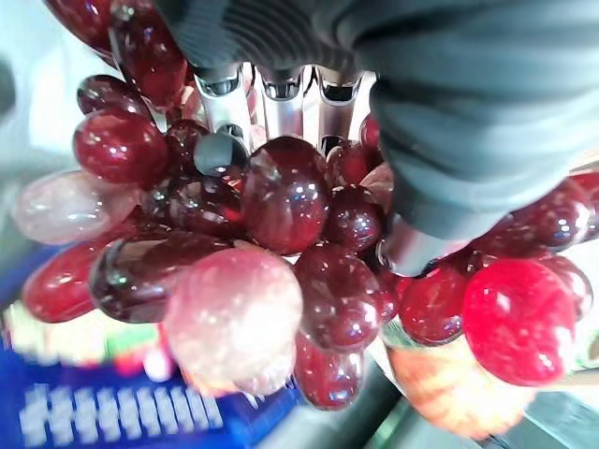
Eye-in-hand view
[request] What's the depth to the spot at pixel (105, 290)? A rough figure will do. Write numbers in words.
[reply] seven centimetres
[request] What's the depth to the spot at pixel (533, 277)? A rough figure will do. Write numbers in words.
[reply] seven centimetres
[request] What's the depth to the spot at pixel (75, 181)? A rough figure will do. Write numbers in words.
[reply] nine centimetres
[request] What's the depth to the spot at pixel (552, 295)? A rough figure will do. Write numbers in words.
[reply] seven centimetres
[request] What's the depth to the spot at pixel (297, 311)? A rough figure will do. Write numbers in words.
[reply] six centimetres
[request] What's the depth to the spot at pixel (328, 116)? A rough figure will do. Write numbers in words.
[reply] thirteen centimetres
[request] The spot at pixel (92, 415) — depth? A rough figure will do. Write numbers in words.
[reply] thirty-eight centimetres
